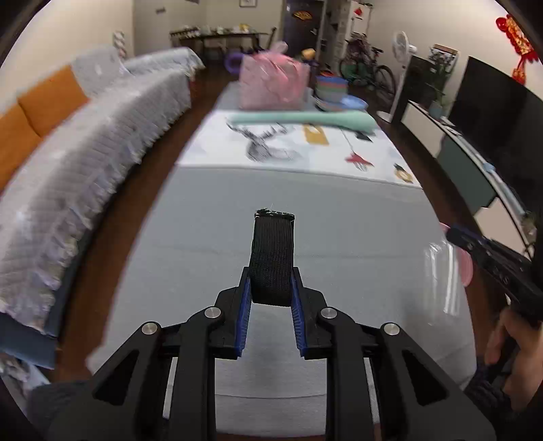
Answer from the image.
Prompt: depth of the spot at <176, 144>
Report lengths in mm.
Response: About 1168 mm from the camera.

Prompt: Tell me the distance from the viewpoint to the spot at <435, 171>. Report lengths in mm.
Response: About 1197 mm from the camera.

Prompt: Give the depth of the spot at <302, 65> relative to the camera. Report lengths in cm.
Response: Estimated at 49.2 cm.

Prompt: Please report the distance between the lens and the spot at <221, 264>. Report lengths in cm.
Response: Depth: 27.5 cm.

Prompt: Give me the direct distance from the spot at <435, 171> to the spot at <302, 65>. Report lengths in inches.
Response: Close to 53.3 in.

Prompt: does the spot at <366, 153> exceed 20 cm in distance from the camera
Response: yep

